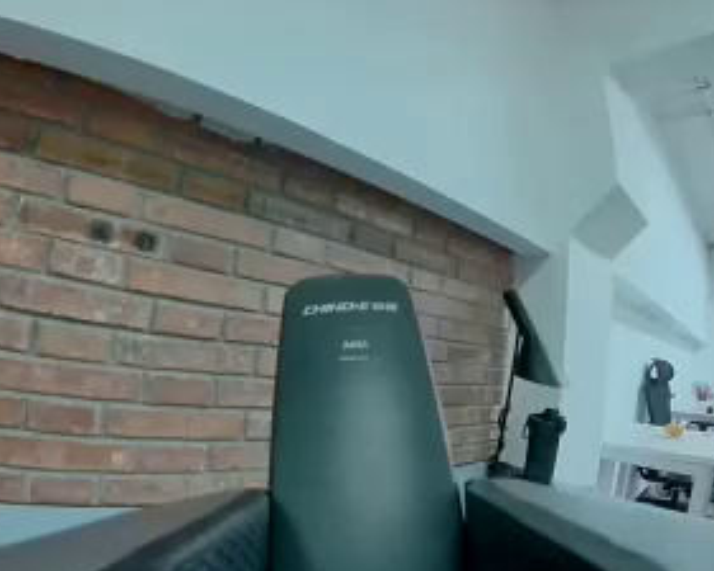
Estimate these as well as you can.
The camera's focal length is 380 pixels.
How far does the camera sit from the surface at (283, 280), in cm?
72.3 cm

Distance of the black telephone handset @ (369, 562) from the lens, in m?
0.078 m

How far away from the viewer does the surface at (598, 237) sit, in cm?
116.1 cm

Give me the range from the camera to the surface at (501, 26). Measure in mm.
1029 mm

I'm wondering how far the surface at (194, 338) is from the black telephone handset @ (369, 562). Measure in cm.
60.6 cm

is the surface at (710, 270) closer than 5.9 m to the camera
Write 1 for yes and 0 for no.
1

